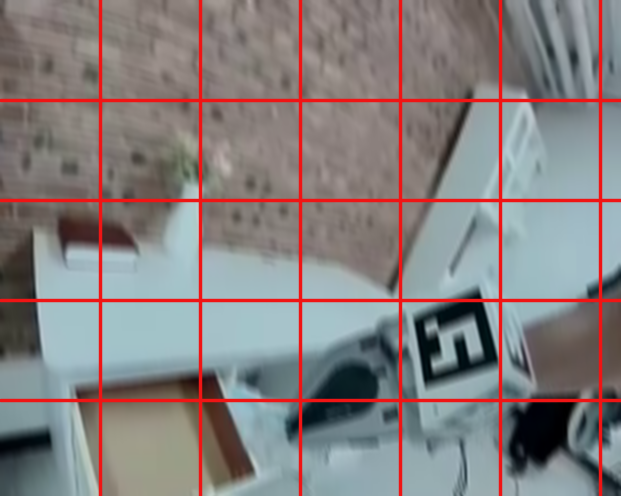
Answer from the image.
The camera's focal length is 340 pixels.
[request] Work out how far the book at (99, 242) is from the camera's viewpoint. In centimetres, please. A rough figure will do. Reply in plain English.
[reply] Roughly 83cm from the viewpoint.
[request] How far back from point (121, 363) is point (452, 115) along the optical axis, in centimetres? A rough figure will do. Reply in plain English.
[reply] Close to 187cm.
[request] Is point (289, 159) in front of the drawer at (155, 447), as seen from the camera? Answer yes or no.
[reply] no
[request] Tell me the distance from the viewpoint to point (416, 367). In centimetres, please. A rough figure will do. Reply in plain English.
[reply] Looks like 22cm.
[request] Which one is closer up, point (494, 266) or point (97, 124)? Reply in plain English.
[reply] Should be point (97, 124).
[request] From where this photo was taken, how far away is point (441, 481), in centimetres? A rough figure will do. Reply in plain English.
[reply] Looks like 169cm.
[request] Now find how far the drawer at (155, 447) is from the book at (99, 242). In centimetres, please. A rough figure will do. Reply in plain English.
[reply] Approximately 56cm.
